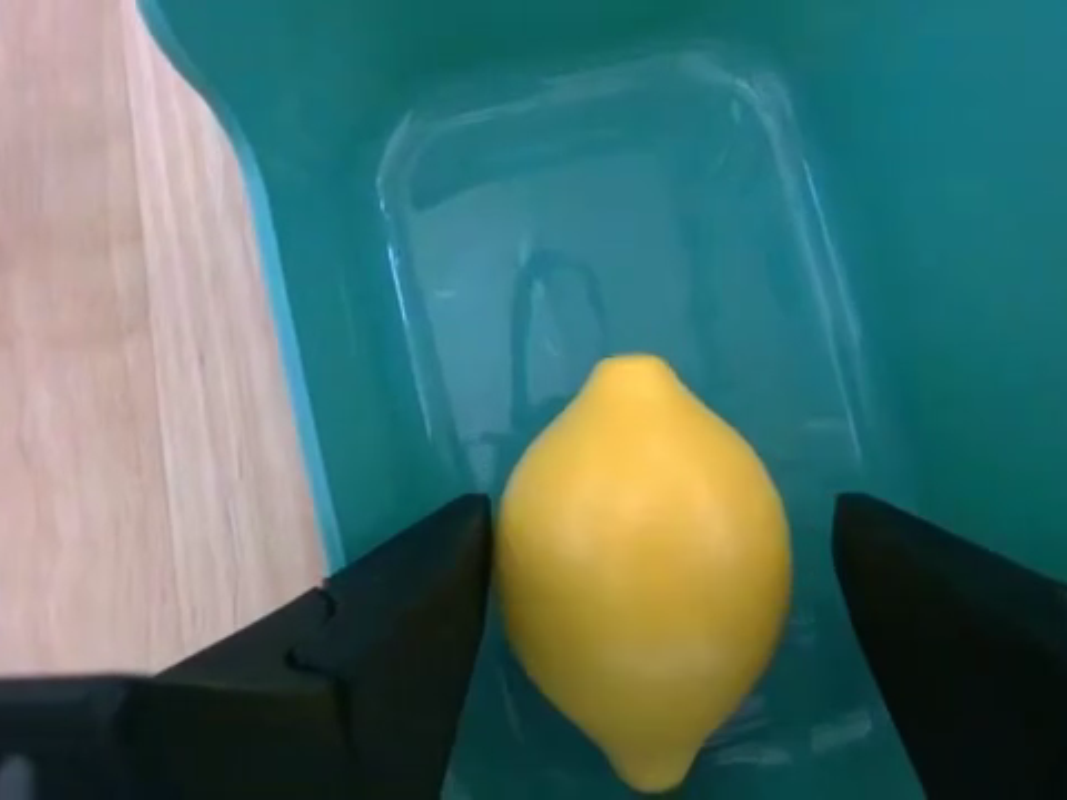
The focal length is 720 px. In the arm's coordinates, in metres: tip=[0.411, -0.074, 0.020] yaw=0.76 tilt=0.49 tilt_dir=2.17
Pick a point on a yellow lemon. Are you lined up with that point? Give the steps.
Yellow lemon: at (643, 565)
Where the gripper would land: (670, 532)
Gap right in the picture ≈ -0.007 m
Gap up in the picture ≈ -0.003 m
Picture right, in the arm's axes = (cos(yaw), sin(yaw)) = (cos(0.76), sin(0.76)) = (0.725, 0.689)
Picture up, in the arm's axes = (-sin(yaw), cos(yaw)) = (-0.689, 0.725)
Move = gap right × picture right + gap up × picture up = -0.007 × (0.725, 0.689) + (-0.003) × (-0.689, 0.725) = (-0.003, -0.007) m
Target = tip + move = (0.411, -0.074) + (-0.003, -0.007) = (0.408, -0.081) m
Length of the move = √((-0.003)² + (-0.007)²) = 0.008 m
Lined up (within 0.02 m)? 0.008 < 0.02, so yes
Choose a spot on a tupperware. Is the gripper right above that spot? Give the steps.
Tupperware: at (954, 265)
Where the gripper would land: (670, 532)
Gap right in the picture ≈ 0.042 m
Gap up in the picture ≈ 0.040 m
Picture right, in the arm's axes = (cos(yaw), sin(yaw)) = (cos(0.76), sin(0.76)) = (0.725, 0.689)
Picture up, in the arm's axes = (-sin(yaw), cos(yaw)) = (-0.689, 0.725)
Move = gap right × picture right + gap up × picture up = 0.042 × (0.725, 0.689) + 0.040 × (-0.689, 0.725) = (0.003, 0.058) m
Target = tip + move = (0.411, -0.074) + (0.003, 0.058) = (0.414, -0.016) m
Length of the move = √(0.003² + 0.058²) = 0.058 m
Lined up (within 0.02 m)? 0.058 ≥ 0.02, so no
